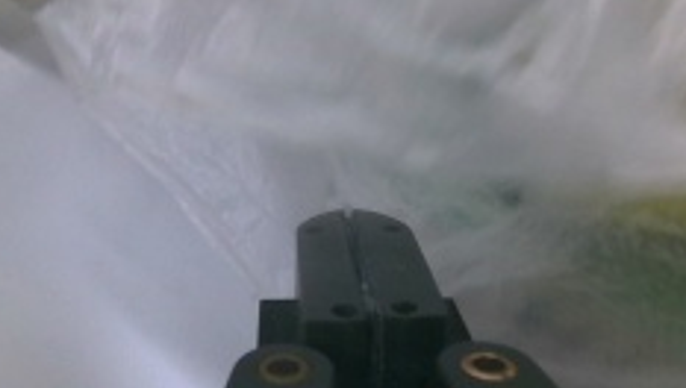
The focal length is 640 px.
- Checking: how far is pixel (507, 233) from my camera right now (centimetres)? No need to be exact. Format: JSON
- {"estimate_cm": 13}
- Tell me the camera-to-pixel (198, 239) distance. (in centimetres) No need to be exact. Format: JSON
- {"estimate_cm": 17}
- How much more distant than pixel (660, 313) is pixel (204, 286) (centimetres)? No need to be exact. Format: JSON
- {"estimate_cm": 5}
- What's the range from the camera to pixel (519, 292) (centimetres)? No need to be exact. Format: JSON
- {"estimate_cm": 12}
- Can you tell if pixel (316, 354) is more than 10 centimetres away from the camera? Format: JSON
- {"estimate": false}
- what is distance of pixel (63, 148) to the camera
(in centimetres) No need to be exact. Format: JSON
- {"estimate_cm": 20}
